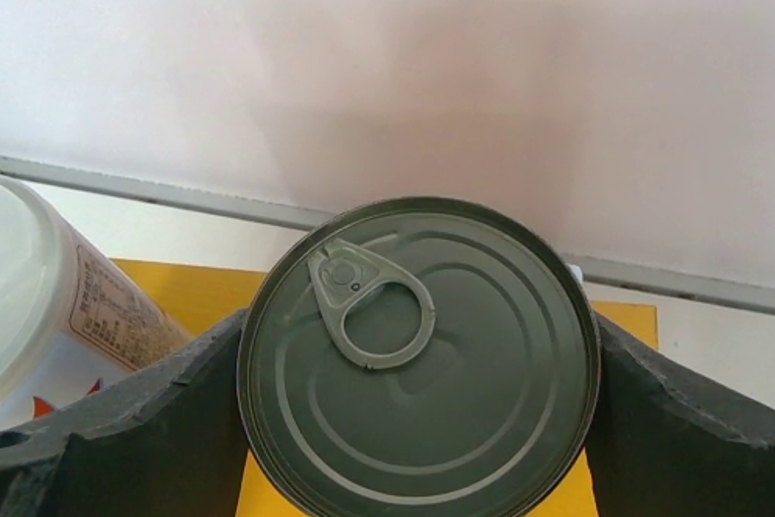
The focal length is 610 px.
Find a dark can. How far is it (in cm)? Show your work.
Location: (419, 366)
Endpoints: (245, 323), (588, 421)
Apparent size = √((588 − 245)² + (421 − 323)²) = 357 px
Actual size ≈ 7.2 cm
Distance = focal length × actual size / apparent size = 610 × 7.2 / 357 = 12.3 cm
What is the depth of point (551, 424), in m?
0.116
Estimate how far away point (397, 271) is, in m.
0.130
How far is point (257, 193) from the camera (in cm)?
71.6
